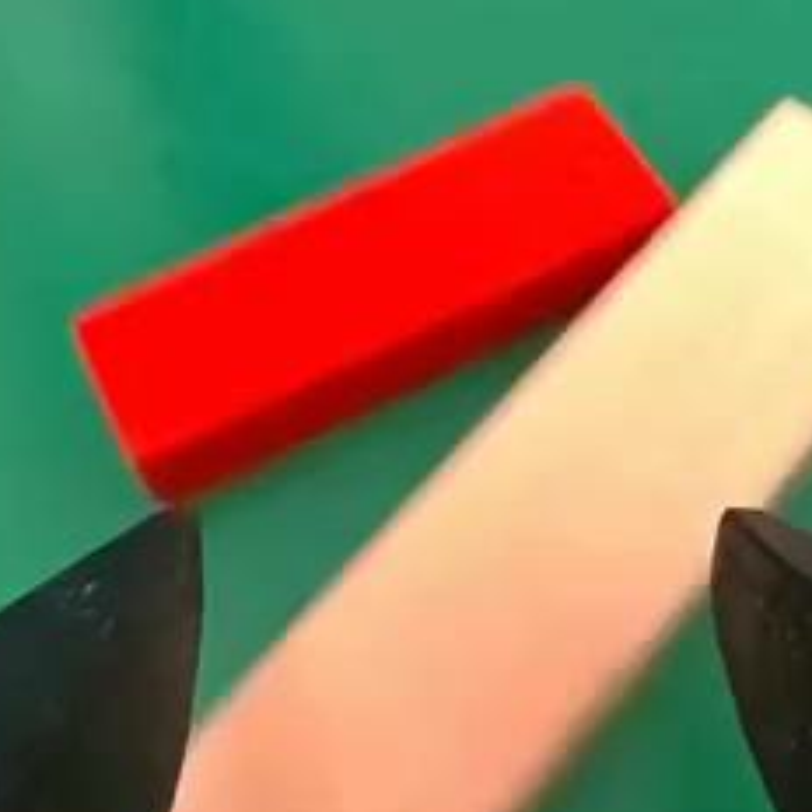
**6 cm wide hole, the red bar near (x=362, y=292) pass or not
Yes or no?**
yes

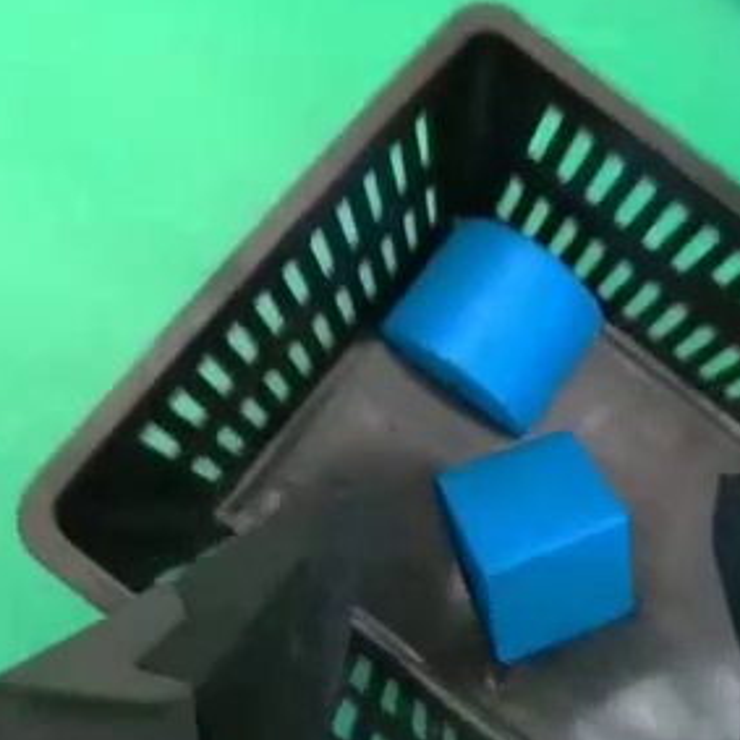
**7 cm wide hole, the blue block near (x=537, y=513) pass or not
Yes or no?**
yes

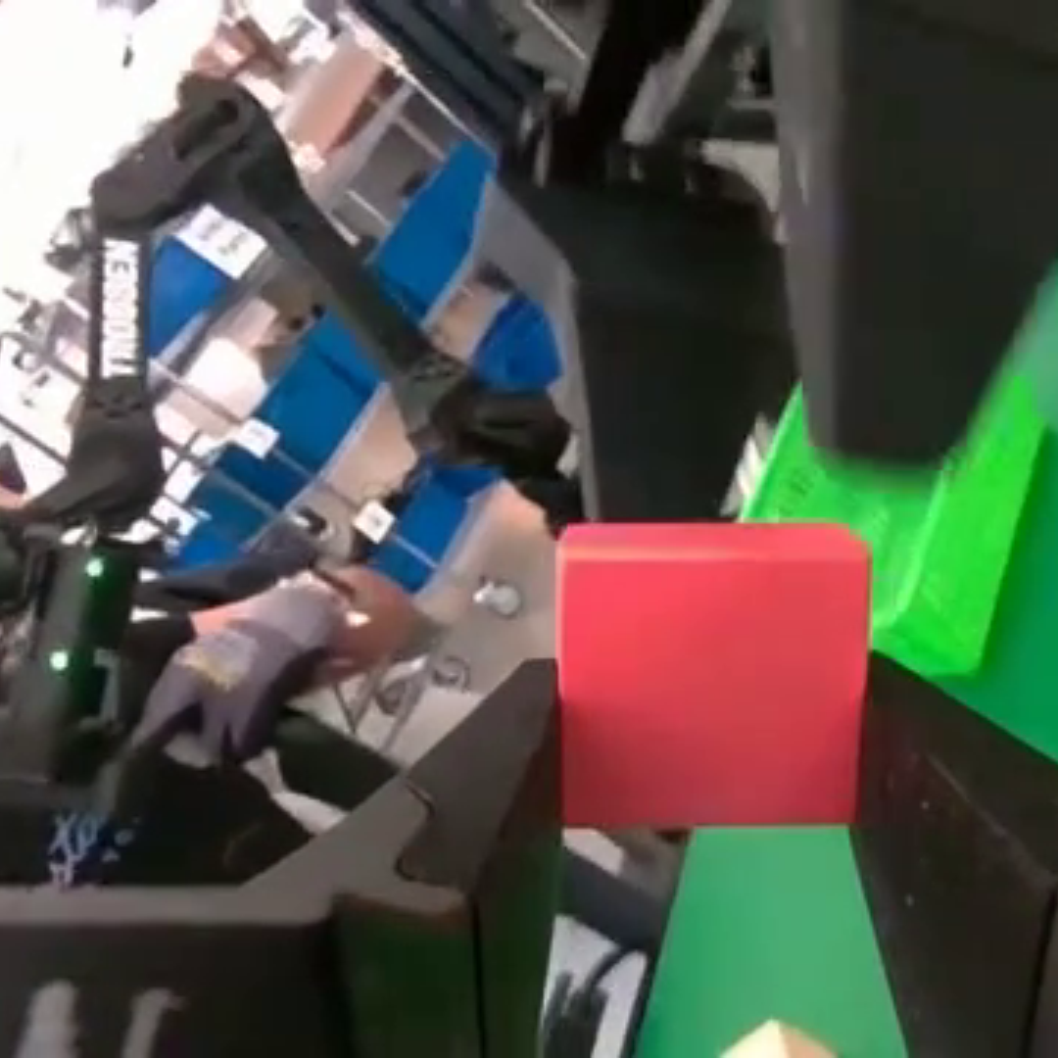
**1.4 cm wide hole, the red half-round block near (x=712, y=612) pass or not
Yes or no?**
no

